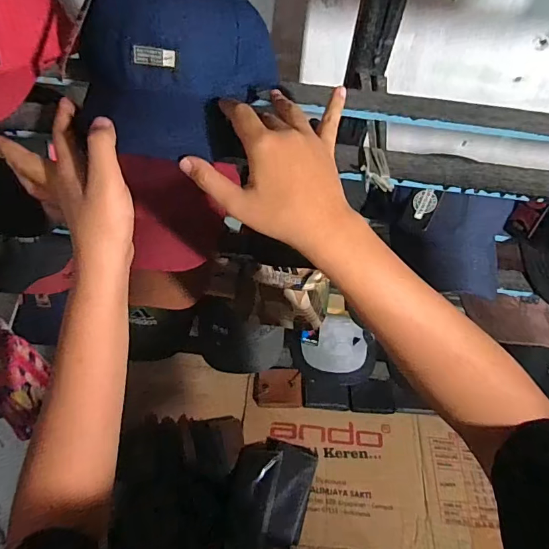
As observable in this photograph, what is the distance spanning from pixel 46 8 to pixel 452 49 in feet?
1.939

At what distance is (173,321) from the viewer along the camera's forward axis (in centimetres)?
87.7

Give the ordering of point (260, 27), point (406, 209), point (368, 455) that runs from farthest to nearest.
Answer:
point (368, 455)
point (406, 209)
point (260, 27)

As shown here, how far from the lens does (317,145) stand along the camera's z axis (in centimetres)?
37.6

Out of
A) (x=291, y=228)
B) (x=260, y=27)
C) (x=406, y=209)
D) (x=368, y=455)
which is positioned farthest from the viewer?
(x=368, y=455)

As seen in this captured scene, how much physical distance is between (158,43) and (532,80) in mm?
648

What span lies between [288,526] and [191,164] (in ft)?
2.551

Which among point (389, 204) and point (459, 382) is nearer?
point (459, 382)

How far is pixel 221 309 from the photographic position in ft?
2.822

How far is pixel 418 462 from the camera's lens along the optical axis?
1005 millimetres

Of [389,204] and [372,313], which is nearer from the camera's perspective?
[372,313]

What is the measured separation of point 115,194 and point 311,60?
1.746 feet

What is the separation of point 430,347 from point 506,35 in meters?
0.590

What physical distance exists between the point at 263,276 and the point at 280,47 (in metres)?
0.398

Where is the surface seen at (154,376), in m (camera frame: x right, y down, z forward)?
(-0.302, 0.257, 1.073)

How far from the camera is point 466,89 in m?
0.745

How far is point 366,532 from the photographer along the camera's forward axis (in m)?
0.911

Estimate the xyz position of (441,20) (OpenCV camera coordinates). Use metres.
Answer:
(0.260, -0.396, 0.667)

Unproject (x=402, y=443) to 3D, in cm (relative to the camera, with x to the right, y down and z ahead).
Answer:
(30.8, 40.8, 103.2)

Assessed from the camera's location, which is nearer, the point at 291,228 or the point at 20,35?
the point at 291,228

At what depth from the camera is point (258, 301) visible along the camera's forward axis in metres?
0.695

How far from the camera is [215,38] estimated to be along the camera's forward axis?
1.307 ft

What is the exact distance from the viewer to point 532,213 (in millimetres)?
576
